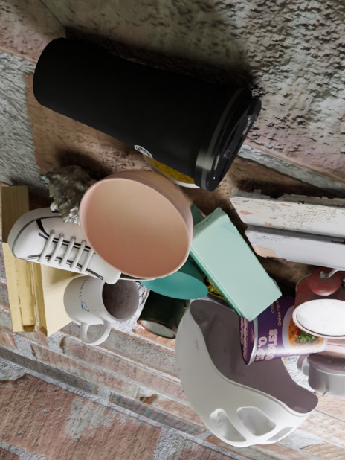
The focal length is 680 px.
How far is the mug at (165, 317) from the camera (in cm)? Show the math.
Opposite edges: (169, 297), (154, 334)
Physical size across the view ≈ 7.7 cm
Size in pixels = √((169 − 154)² + (334 − 297)²) = 40 px
Distance from the camera = focal length × physical size / size in pixels = 680 × 7.7 / 40 = 130.9 cm
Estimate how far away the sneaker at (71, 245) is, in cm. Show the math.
Opposite edges: (7, 241), (121, 272)
Physical size across the view ≈ 17.5 cm
Size in pixels = √((121 − 7)² + (272 − 241)²) = 118 px
Distance from the camera = focal length × physical size / size in pixels = 680 × 17.5 / 118 = 100.8 cm
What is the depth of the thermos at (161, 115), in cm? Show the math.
Opposite edges: (33, 82), (244, 142)
Physical size across the view ≈ 22.3 cm
Size in pixels = √((244 − 33)² + (142 − 82)²) = 219 px
Distance from the camera = focal length × physical size / size in pixels = 680 × 22.3 / 219 = 69.2 cm
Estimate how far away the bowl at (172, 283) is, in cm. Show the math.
Opposite edges: (145, 286), (194, 262)
Physical size across the view ≈ 9.2 cm
Size in pixels = √((194 − 145)² + (286 − 262)²) = 55 px
Distance from the camera = focal length × physical size / size in pixels = 680 × 9.2 / 55 = 113.7 cm
